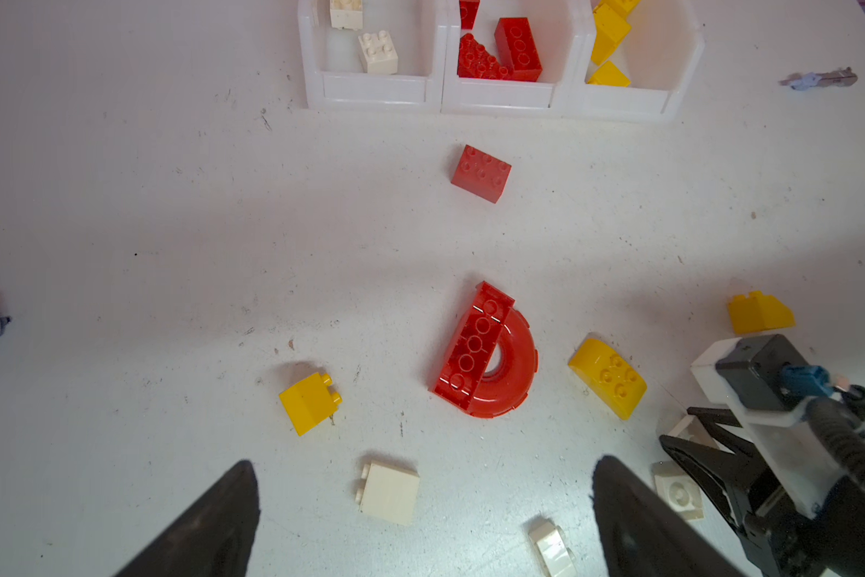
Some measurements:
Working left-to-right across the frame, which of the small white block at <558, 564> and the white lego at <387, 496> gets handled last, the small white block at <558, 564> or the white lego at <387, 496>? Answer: The small white block
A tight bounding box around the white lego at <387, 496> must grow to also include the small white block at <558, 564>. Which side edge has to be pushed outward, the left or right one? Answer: Right
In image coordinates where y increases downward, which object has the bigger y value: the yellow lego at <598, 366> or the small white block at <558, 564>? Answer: The small white block
